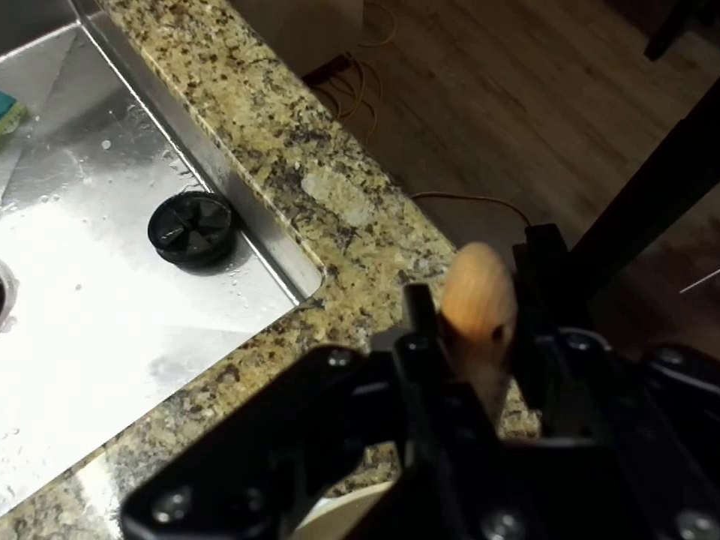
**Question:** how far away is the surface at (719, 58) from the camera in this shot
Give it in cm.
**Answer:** Approximately 159.1 centimetres.

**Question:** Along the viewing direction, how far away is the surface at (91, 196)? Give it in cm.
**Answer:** About 60.1 centimetres from the camera.

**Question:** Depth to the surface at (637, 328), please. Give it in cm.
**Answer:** 128.1 centimetres or so.

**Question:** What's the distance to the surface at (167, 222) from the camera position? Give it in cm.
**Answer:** I'd say 56.1 centimetres.

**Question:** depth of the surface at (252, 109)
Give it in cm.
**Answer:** Its depth is about 45.2 centimetres.

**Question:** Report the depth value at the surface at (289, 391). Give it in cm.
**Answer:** Roughly 10.9 centimetres.

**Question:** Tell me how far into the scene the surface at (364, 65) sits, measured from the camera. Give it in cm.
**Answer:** 157.6 centimetres from the camera.

